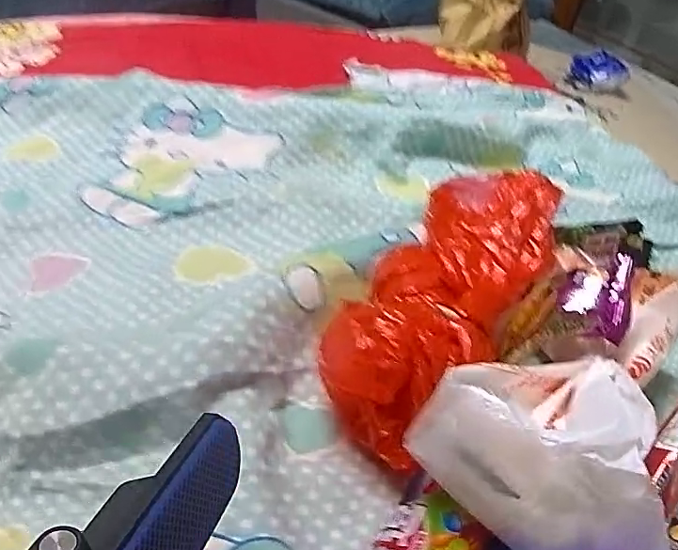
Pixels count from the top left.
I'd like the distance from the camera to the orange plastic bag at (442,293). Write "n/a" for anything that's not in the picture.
approximately 21 cm
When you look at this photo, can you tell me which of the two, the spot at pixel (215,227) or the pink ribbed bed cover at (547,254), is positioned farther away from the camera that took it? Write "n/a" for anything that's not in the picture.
n/a
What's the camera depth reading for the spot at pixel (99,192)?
approximately 29 cm
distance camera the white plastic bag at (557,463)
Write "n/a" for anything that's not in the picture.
approximately 13 cm
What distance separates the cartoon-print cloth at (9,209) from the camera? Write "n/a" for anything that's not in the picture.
approximately 27 cm
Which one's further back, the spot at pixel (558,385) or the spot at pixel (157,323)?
the spot at pixel (157,323)
